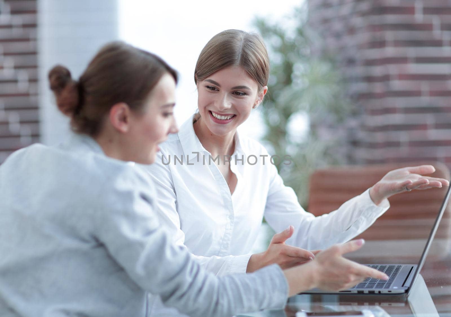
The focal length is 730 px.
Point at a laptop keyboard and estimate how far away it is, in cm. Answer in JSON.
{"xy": [380, 282], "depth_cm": 138.4}
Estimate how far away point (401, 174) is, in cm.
157.8
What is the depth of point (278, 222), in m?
1.738
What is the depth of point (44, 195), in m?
1.084
